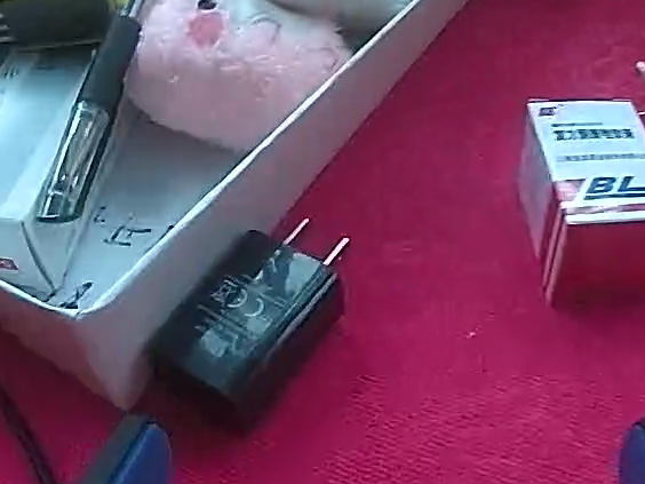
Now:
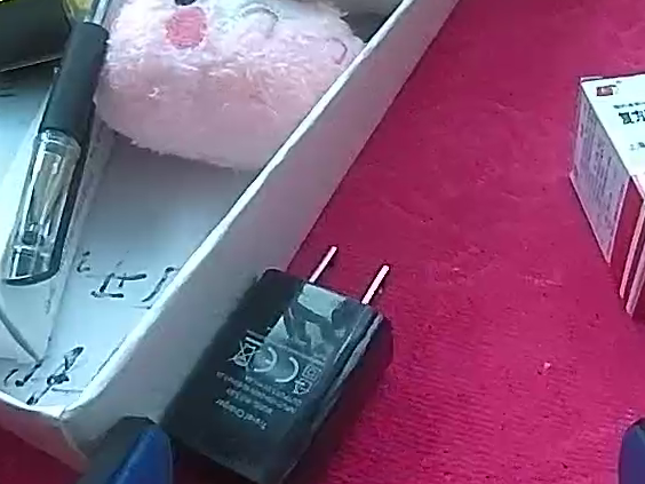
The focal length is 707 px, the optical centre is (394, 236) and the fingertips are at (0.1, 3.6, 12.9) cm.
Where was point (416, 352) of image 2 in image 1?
[362, 309]
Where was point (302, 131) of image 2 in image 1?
[288, 123]
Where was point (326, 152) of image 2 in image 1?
[309, 142]
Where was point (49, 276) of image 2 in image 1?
[73, 219]
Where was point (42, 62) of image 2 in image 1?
[81, 44]
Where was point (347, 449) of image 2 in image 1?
[296, 380]
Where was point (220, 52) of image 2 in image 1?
[231, 51]
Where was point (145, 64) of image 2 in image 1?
[169, 56]
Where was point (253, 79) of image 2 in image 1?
[256, 77]
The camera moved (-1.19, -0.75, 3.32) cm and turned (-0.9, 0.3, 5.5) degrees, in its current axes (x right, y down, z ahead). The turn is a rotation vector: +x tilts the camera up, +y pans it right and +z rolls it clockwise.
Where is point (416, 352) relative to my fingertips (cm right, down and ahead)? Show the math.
Match in image 1: (362, 309)
Lens distortion: small
With the camera's turn undone = (362, 309) rotated by (0.9, -0.3, -5.5) degrees = (365, 301)
Parallax in x = 365 - 416 = -51 px
Pixels from centre = 365 - 394 = -29 px
Depth = (focal length · move right - pixels from centre · move ahead) / parallax = (707 · (-1.19) - (-29) · 3.32) / (-51) = (-841.33 - (-96.28)) / (-51) = -745.05 / (-51) = 14.6 cm
Right of the camera = (x - centre x) · depth / focal length = (416 - 394) · 14.6 / 707 = 0.5 cm
Down from the camera = (y - centre y) · depth / focal length = (352 - 236) · 14.6 / 707 = 2.4 cm
Offset = (right, down, depth) - fingertips = (0.5, 2.4, 14.6) - (0.1, 3.6, 12.9) = (0.4, -1.2, 1.7) cm
Between the fingers? no
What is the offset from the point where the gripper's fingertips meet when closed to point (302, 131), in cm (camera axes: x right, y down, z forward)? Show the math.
Match in image 1: (288, 123)
Lens distortion: too large to triangulate
Estimated depth ≈ 14.0 cm
Right of the camera = (x - centre x) · depth / focal length = (302 - 394) · 14.0 / 707 = -1.8 cm
Down from the camera = (y - centre y) · depth / focal length = (131 - 236) · 14.0 / 707 = -2.1 cm
Offset = (right, down, depth) - fingertips = (-1.8, -2.1, 14.0) - (0.1, 3.6, 12.9) = (-1.9, -5.7, 1.1) cm
Between the fingers? no
